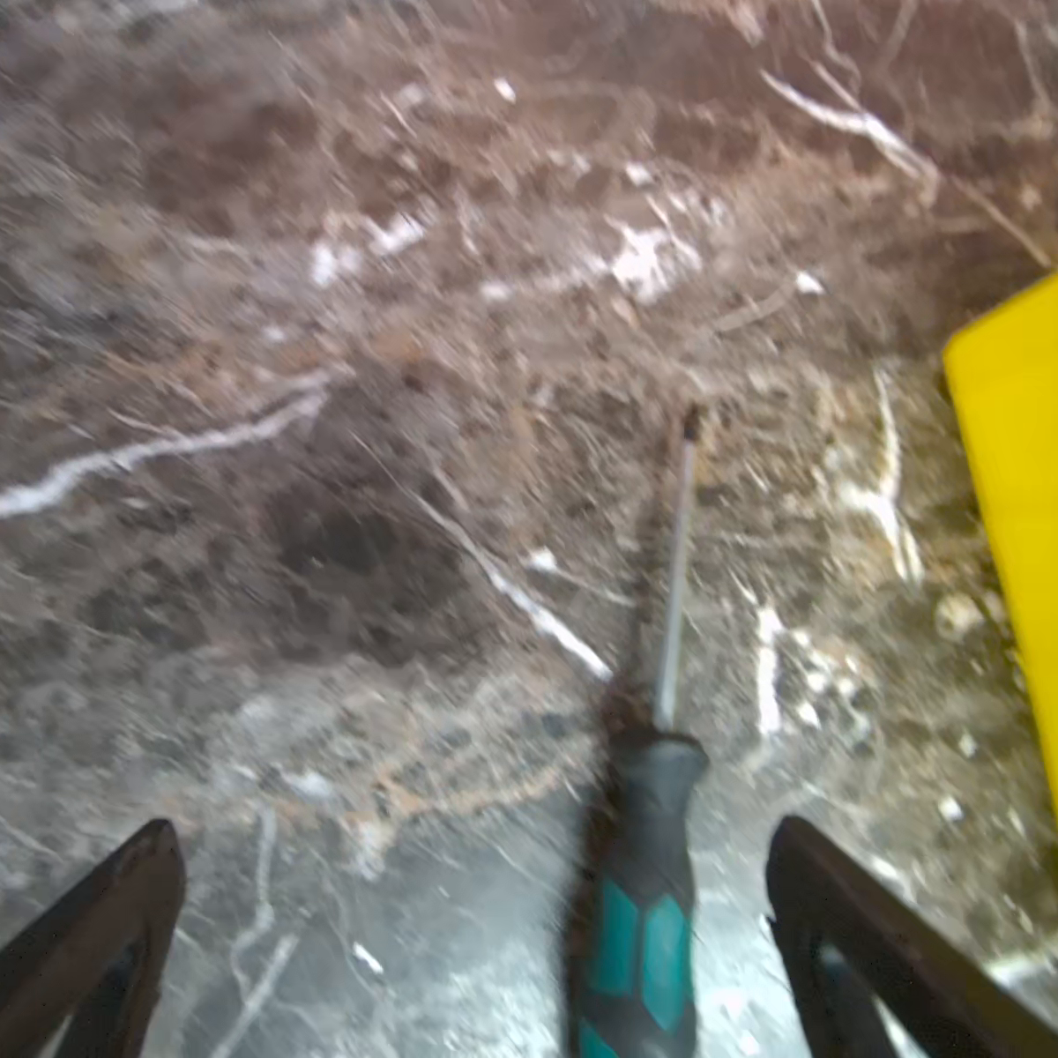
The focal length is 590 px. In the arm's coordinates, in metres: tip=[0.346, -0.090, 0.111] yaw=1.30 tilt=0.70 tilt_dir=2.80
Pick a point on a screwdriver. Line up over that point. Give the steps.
Screwdriver: at (637, 1016)
Spot straight below the gripper: (461, 761)
Gap right in the picture ≈ 0.044 m
Gap up in the picture ≈ -0.054 m
Picture right, in the arm's axes = (cos(yaw), sin(yaw)) = (cos(1.30), sin(1.30)) = (0.267, 0.964)
Picture up, in the arm's axes = (-sin(yaw), cos(yaw)) = (-0.964, 0.267)
Move = gap right * picture right + gap up * picture up = 0.044 * (0.267, 0.964) + (-0.054) * (-0.964, 0.267) = (0.064, 0.028) m
Target = tip + move = (0.346, -0.090) + (0.064, 0.028) = (0.410, -0.062) m
Length of the move = sqrt(0.064^2 + 0.028^2) = 0.070 m
Lined up before moving (within 0.02 m)? 0.070 >= 0.02, so no
